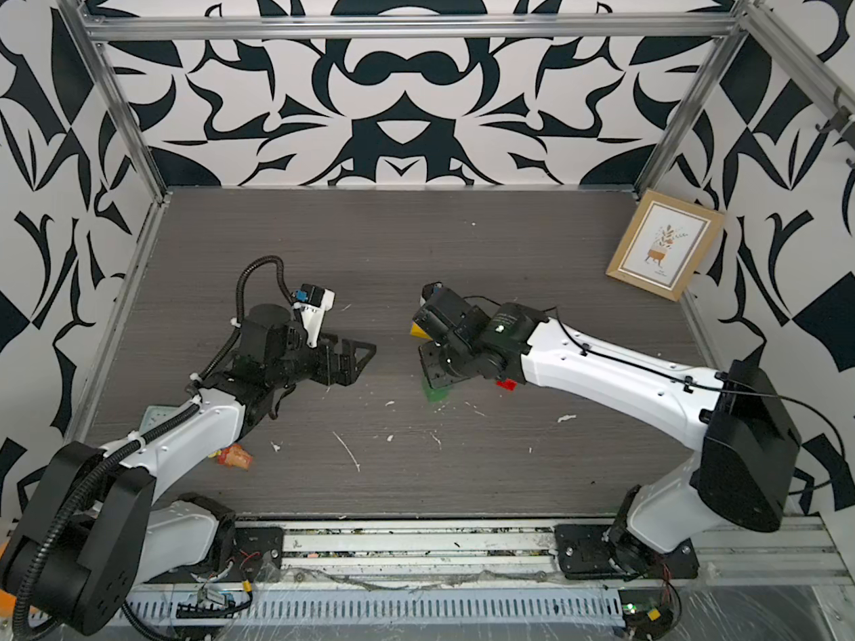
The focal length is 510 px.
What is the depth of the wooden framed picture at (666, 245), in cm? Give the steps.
Actual size: about 19.1 cm
Edge pixels: (647, 290), (684, 200)
Apparent size = sqrt((684 - 647)^2 + (290 - 200)^2) = 97 px
Depth = focal length * actual size / apparent size = 510 * 19.1 / 97 = 100.4 cm
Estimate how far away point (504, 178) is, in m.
1.26
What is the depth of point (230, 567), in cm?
73.1
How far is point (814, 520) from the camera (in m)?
0.80
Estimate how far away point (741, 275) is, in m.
0.95
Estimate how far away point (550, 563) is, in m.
0.76
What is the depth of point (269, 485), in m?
0.82
